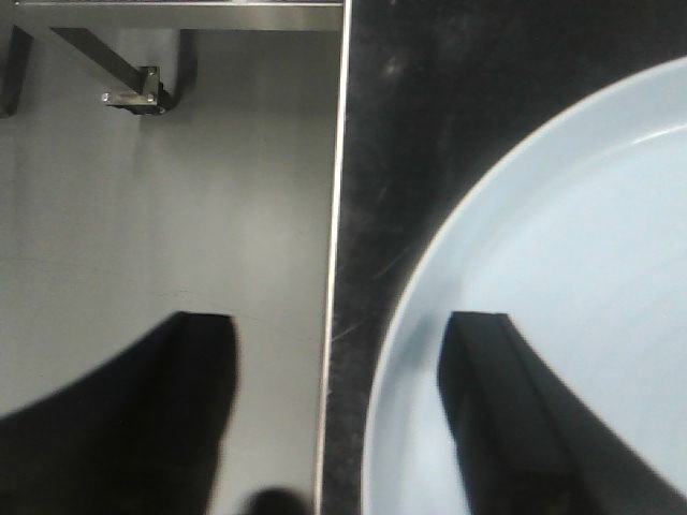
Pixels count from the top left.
The rippled plate @ [580, 247] is more remote from the camera than point [77, 420] by 6.2 centimeters.
How much farther the plain grey floor @ [161, 216] is than the tabletop @ [430, 106] from the camera: 88.5 centimeters.
The camera is separated from point [549, 318] by 14.5 centimeters.
The distance between the lens and point [638, 211] is 13.6 centimeters.
